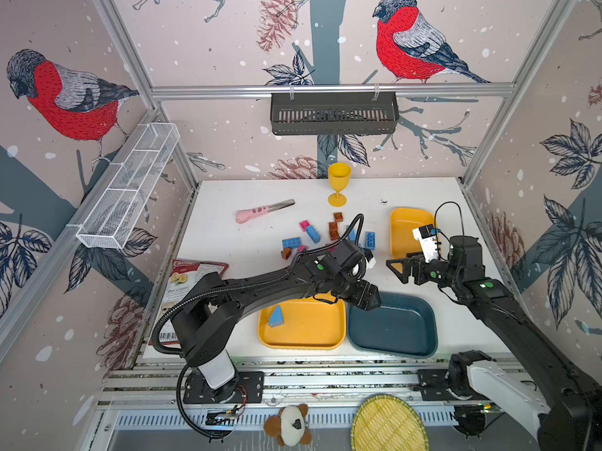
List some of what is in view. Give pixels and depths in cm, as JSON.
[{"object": "blue lego brick slanted", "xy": [276, 319], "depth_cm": 84.4}, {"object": "yellow plastic goblet", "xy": [338, 199], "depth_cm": 118.1}]
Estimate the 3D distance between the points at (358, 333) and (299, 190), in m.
0.638
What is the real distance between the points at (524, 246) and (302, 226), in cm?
74.3
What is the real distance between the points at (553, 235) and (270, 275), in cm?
80.7
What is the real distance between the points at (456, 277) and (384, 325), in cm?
31.4
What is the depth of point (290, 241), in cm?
102.5
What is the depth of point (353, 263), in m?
0.663
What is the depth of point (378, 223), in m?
1.110
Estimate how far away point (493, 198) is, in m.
1.113
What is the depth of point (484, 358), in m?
0.652
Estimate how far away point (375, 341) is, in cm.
81.5
